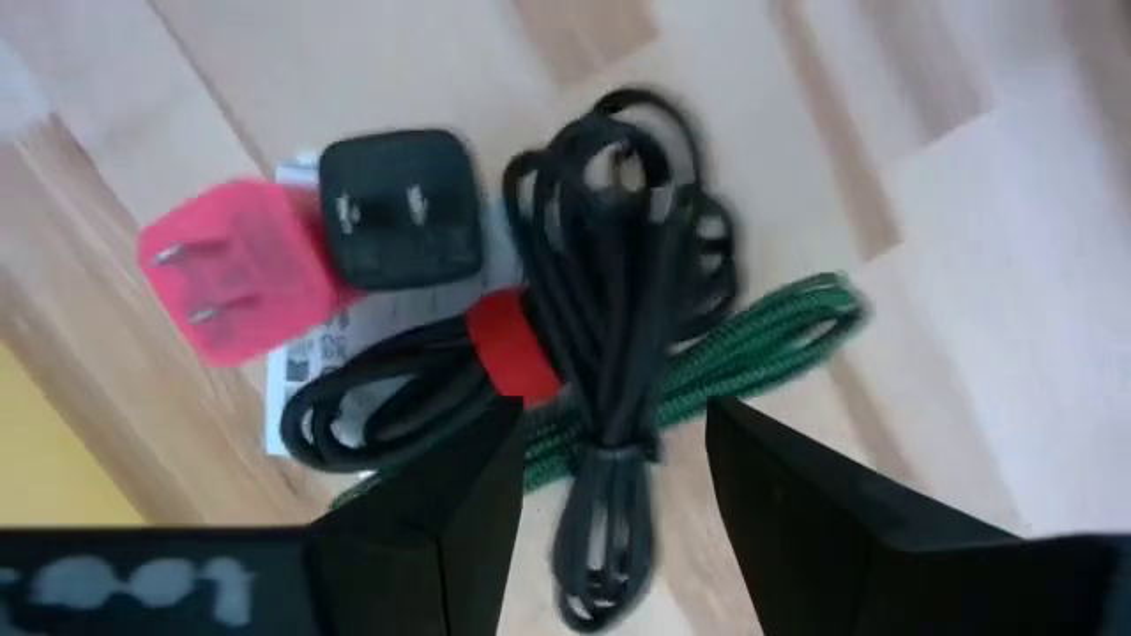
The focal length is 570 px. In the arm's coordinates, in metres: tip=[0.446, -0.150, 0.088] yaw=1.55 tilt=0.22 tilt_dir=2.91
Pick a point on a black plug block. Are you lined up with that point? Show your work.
Black plug block: at (398, 186)
Spot straight below the gripper: (610, 395)
Offset right in the image ≈ -0.044 m
Offset up in the image ≈ 0.046 m
Image right, in the arm's axes = (cos(yaw), sin(yaw)) = (cos(1.55), sin(1.55)) = (0.021, 1.000)
Image up, in the arm's axes = (-sin(yaw), cos(yaw)) = (-1.000, 0.021)
Move = offset right · image right + offset up · image up = -0.044 · (0.021, 1.000) + 0.046 · (-1.000, 0.021) = (-0.047, -0.043) m
Goal = tip + move = (0.446, -0.150) + (-0.047, -0.043) = (0.399, -0.193) m
Length of the move = √((-0.047)² + (-0.043)²) = 0.064 m
Lined up (within 0.02 m)? 0.064 ≥ 0.02, so no
